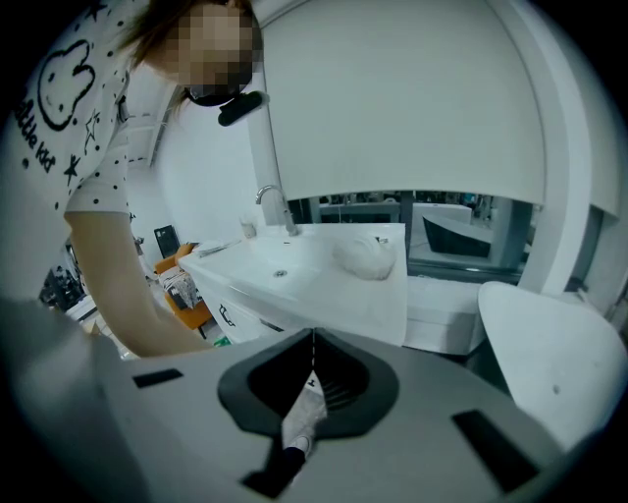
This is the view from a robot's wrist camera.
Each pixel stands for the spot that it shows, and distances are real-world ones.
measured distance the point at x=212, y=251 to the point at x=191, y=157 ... 1.206 m
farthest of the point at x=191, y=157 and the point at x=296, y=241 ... the point at x=191, y=157
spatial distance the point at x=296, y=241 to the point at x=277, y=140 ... 0.695 m
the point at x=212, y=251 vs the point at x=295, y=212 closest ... the point at x=212, y=251
